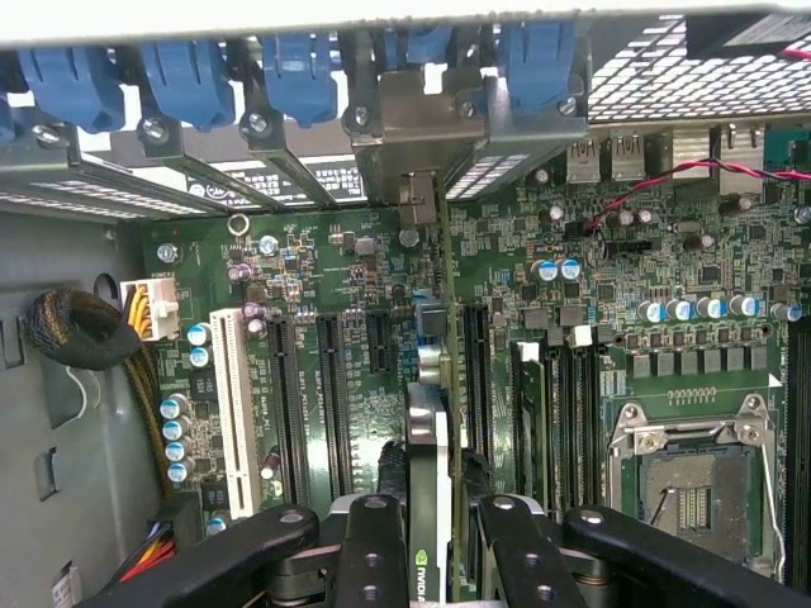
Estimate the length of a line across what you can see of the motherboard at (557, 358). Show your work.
Actual span ≈ 26.5 cm
Endpoints: (181, 327), (786, 377)
Apparent span = √((786 − 181)² + (377 − 327)²) = 607 px
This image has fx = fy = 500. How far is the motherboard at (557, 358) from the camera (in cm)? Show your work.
Distance from the camera = focal length × actual span ÷ apparent span = 500 × 26.5 ÷ 607 = 21.8 cm
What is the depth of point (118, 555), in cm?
18.5
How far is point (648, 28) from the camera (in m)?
0.097
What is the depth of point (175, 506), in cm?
20.4
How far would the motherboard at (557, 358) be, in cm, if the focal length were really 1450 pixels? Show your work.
Distance from the camera = focal length × actual span ÷ apparent span = 1450 × 26.5 ÷ 607 = 63.3 cm
